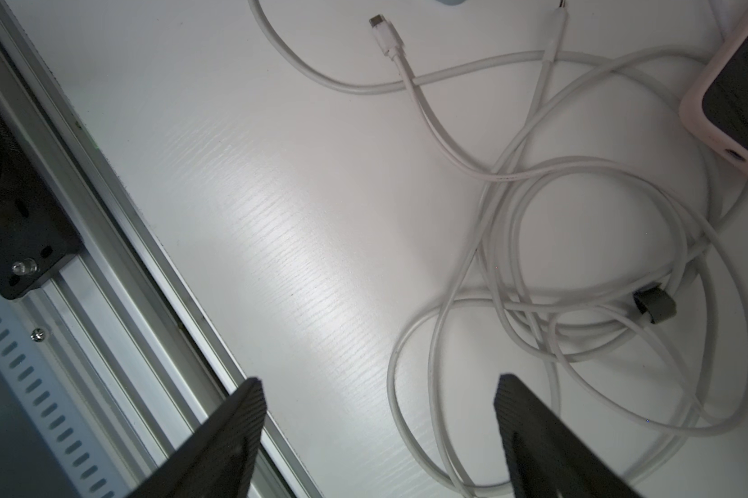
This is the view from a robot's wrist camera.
alignment move for the pink-cased phone? Use millimeters. No need to be exact. Right by 179 mm; up by 59 mm
Along the direction of approach, how far does the pink-cased phone lie ahead of the tips? Use millimeters. No need to be exact. 119 mm
